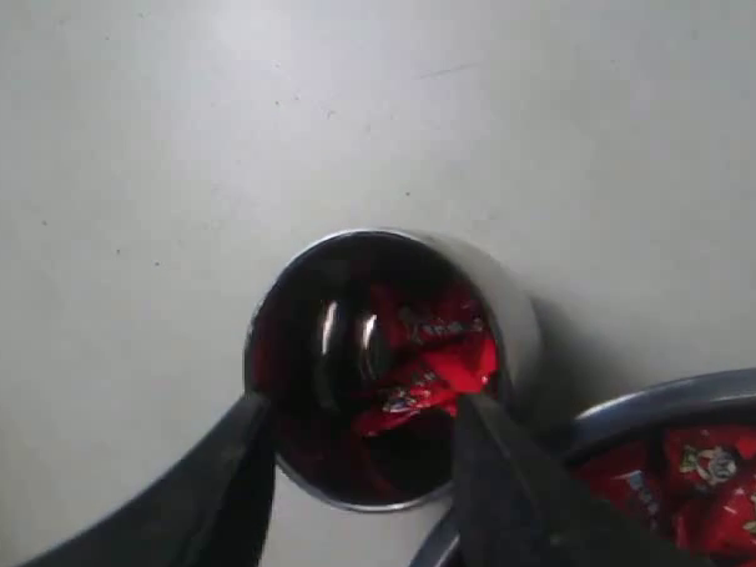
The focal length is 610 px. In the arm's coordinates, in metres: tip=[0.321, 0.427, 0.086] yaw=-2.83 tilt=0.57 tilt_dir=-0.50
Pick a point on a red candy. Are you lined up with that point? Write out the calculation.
Red candy: pixel (432, 360)
Going straight down, the gripper lands at: (452, 393)
Gap right in the picture ≈ -0.007 m
Gap up in the picture ≈ 0.008 m
Picture right, in the arm's axes = (cos(yaw), sin(yaw)) = (cos(-2.83), sin(-2.83)) = (-0.952, -0.307)
Picture up, in the arm's axes = (-sin(yaw), cos(yaw)) = (0.307, -0.952)
Move = gap right · picture right + gap up · picture up = -0.007 · (-0.952, -0.307) + 0.008 · (0.307, -0.952) = (0.009, -0.005) m
Target = tip + move = (0.321, 0.427) + (0.009, -0.005) = (0.330, 0.422) m
Length of the move = √(0.009² + (-0.005)²) = 0.010 m
Lined up (within 0.02 m)? 0.010 < 0.02, so yes
